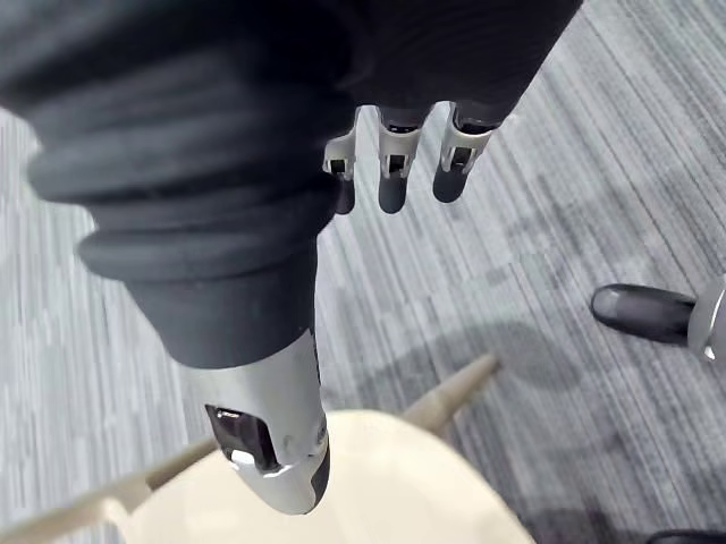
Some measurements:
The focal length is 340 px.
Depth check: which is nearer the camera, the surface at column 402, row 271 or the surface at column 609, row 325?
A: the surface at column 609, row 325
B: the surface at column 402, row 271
A: the surface at column 609, row 325
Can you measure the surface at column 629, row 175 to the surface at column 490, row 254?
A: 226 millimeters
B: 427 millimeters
A: 226 millimeters
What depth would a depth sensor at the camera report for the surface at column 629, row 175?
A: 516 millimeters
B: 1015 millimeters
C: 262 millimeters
A: 516 millimeters
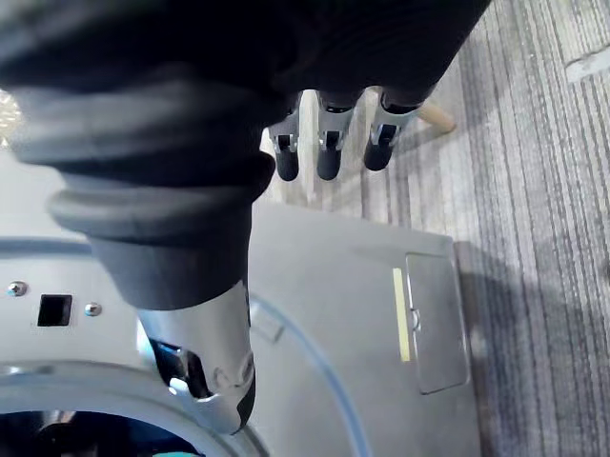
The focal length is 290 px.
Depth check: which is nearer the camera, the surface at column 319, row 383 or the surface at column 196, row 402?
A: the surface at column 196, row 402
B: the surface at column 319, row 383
A: the surface at column 196, row 402
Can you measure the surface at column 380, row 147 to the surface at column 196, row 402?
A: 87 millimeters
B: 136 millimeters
B: 136 millimeters
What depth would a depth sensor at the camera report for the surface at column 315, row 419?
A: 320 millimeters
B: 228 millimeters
B: 228 millimeters
